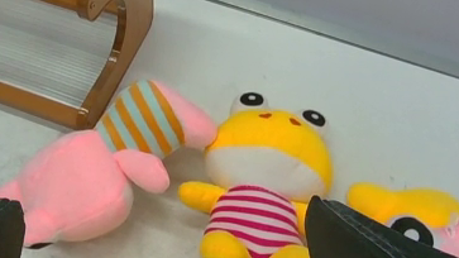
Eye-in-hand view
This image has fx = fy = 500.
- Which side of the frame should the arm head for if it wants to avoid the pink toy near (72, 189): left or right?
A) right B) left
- A
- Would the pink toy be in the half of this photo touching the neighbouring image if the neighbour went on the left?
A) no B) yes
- B
